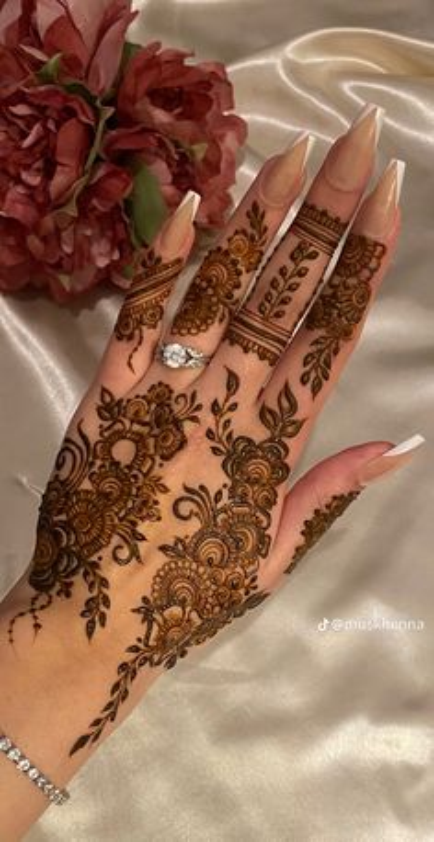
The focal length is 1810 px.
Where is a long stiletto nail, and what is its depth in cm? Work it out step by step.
Pixel: (355, 151)
Opposite edges: (335, 188), (377, 107)
Size in pixels = √((377 − 335)² + (188 − 107)²) = 91 px
Actual size ≈ 3.0 cm
Distance = focal length × actual size ÷ size in pixels = 1810 × 3.0 ÷ 91 = 59.7 cm
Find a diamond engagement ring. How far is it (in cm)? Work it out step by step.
Pixel: (181, 355)
Opposite edges: (157, 352), (208, 361)
Size in pixels = √((208 − 157)² + (361 − 352)²) = 52 px
Actual size ≈ 1.7 cm
Distance = focal length × actual size ÷ size in pixels = 1810 × 1.7 ÷ 52 = 59.2 cm
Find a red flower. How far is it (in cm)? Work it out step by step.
Pixel: (181, 127)
Opposite edges: (144, 48), (223, 223)
Size in pixels = √((223 − 144)² + (223 − 48)²) = 192 px
Actual size ≈ 7.3 cm
Distance = focal length × actual size ÷ size in pixels = 1810 × 7.3 ÷ 192 = 68.8 cm
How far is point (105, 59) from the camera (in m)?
0.677
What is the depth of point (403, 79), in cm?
81.4
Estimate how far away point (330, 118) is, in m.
0.809
